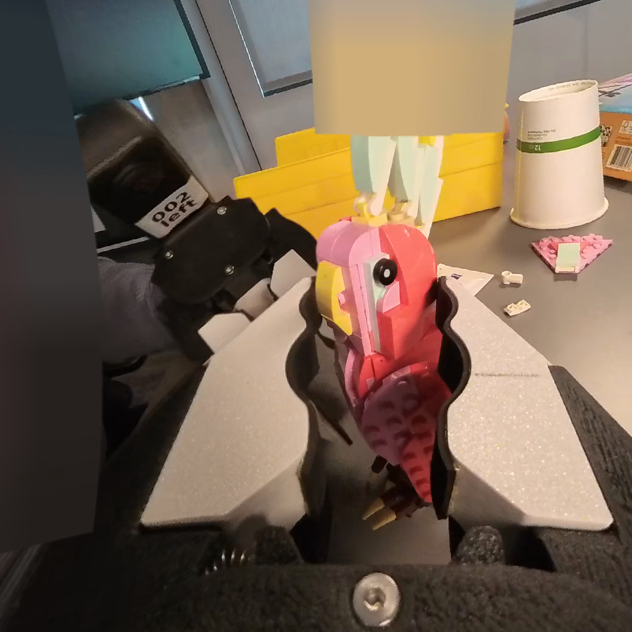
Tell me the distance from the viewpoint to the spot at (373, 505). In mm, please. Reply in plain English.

The spot at (373, 505) has a depth from the camera of 180 mm.

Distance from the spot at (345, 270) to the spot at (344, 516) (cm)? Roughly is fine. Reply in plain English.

The distance of the spot at (344, 516) from the spot at (345, 270) is about 14 cm.

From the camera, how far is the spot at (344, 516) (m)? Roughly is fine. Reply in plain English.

The range from the camera to the spot at (344, 516) is 0.20 m.

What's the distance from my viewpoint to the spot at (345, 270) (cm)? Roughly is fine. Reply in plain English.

Relative to the camera, the spot at (345, 270) sits at a depth of 12 cm.

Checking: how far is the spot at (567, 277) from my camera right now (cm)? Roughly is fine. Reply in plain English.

The spot at (567, 277) lies at roughly 28 cm from the camera.

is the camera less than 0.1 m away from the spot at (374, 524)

Nope.

